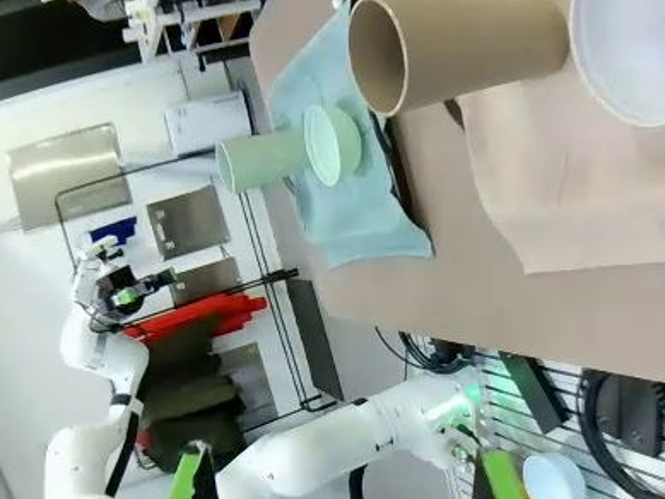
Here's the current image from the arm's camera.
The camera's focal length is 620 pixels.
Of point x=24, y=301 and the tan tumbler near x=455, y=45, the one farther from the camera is point x=24, y=301.
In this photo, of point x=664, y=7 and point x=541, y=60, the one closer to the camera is point x=664, y=7.
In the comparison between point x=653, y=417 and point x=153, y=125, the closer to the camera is point x=653, y=417.
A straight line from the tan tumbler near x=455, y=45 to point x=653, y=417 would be 0.51 m long.
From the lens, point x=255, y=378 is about 4.65 m away.
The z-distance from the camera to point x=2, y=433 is 3.91 m.
